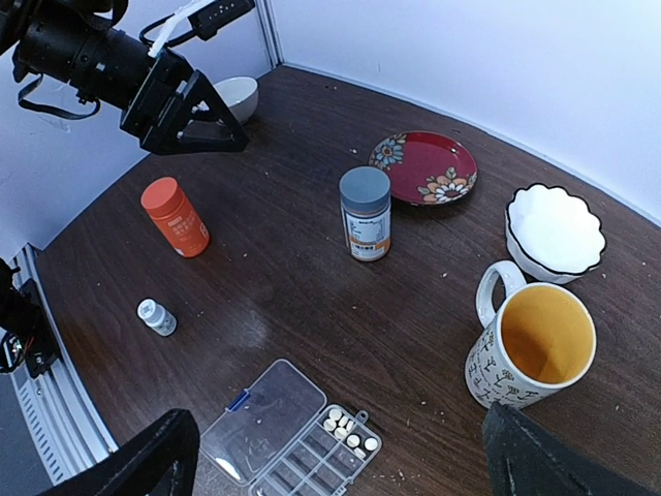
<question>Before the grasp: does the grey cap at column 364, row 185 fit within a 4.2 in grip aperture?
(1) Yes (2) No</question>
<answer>1</answer>
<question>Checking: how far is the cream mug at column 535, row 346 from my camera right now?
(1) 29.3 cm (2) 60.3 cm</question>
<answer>1</answer>
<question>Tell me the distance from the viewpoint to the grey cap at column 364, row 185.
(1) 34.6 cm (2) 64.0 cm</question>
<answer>1</answer>
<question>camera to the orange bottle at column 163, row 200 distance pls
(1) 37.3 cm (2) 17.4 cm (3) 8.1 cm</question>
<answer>1</answer>
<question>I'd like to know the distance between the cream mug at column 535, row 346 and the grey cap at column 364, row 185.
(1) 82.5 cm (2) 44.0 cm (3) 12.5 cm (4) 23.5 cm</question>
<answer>4</answer>
